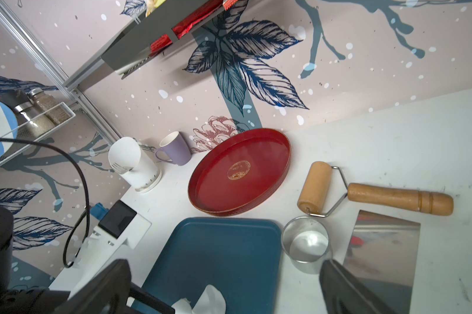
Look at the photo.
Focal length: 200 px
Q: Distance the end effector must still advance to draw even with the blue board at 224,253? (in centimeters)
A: 19.6
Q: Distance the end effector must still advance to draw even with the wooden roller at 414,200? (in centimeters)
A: 15.5
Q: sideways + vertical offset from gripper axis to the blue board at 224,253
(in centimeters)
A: 0.2 to the left; 23.2 down
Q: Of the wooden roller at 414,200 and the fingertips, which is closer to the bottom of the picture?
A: the fingertips
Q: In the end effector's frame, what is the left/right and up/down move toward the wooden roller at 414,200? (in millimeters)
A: 257 to the right; 83 down
